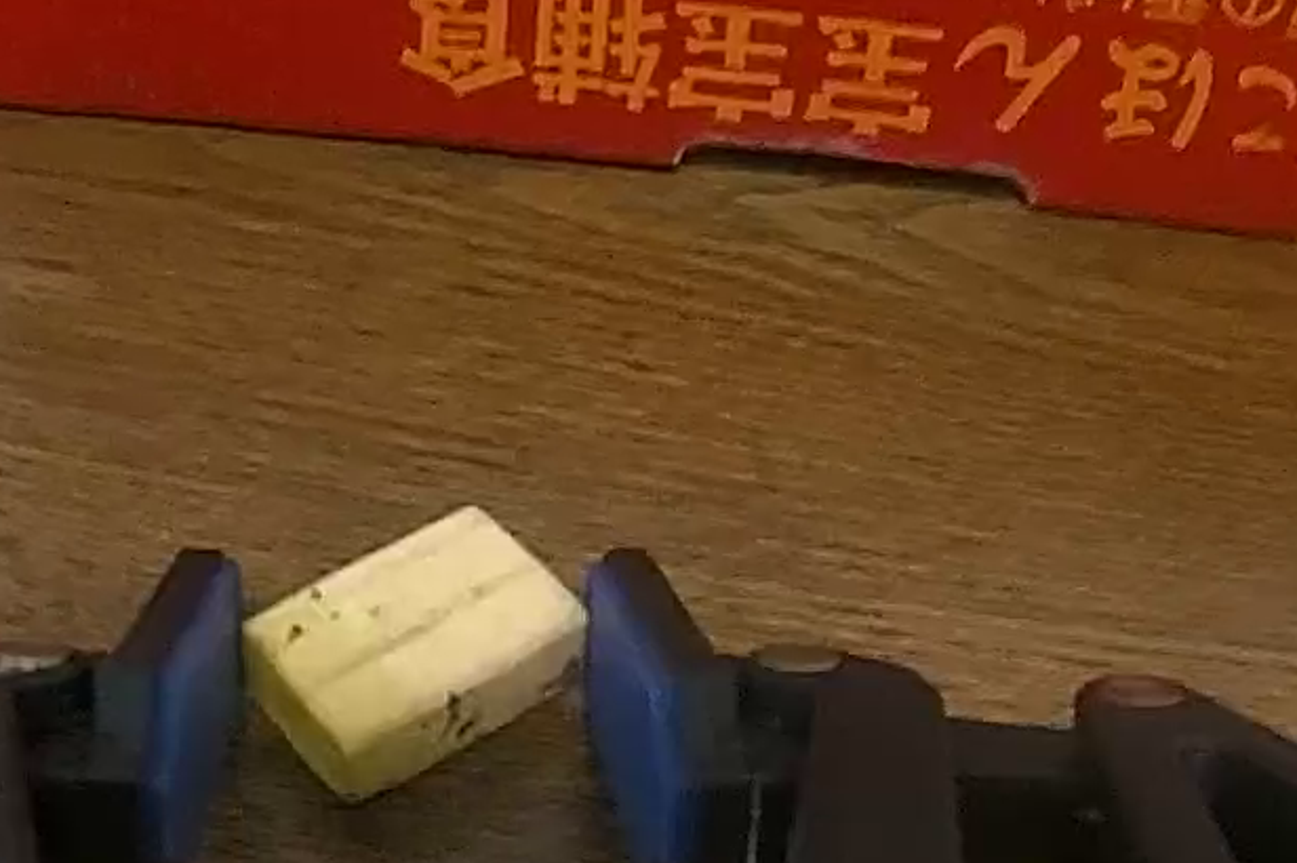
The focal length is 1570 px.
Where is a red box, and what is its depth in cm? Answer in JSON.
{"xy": [834, 49], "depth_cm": 23.8}
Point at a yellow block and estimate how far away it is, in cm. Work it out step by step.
Location: (417, 683)
Edges: (272, 730), (559, 575)
Size in the image = √((559 - 272)² + (730 - 575)²) = 326 px
Physical size ≈ 3.3 cm
Depth = focal length × physical size / size in the image = 1570 × 3.3 / 326 = 15.9 cm
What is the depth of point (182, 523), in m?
0.196
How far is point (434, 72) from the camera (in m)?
0.257
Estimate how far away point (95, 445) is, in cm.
20.8
